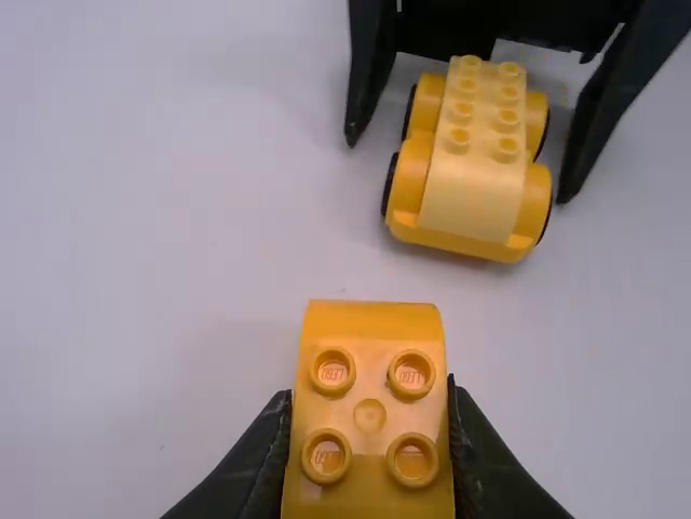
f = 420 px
Seen from the camera, the point at (134, 122) lies at a depth of 8 in.
The camera sees the point at (421, 185) at a depth of 6 in.
The camera is separated from the point at (605, 464) by 5 in.
